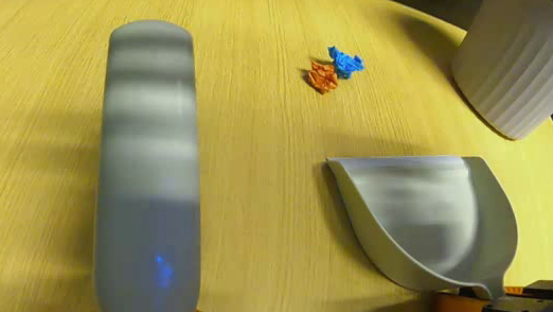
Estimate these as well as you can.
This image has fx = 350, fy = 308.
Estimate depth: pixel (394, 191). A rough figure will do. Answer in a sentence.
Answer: Measured from the camera, pixel (394, 191) is 30 centimeters away.
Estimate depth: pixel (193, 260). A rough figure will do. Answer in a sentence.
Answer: Measured from the camera, pixel (193, 260) is 11 centimeters away.
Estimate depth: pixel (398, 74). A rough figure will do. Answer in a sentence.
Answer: Measured from the camera, pixel (398, 74) is 45 centimeters away.
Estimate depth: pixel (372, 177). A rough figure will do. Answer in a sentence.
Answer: Measured from the camera, pixel (372, 177) is 30 centimeters away.
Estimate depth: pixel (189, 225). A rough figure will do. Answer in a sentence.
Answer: Measured from the camera, pixel (189, 225) is 11 centimeters away.
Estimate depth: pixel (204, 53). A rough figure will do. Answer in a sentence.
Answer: Measured from the camera, pixel (204, 53) is 35 centimeters away.
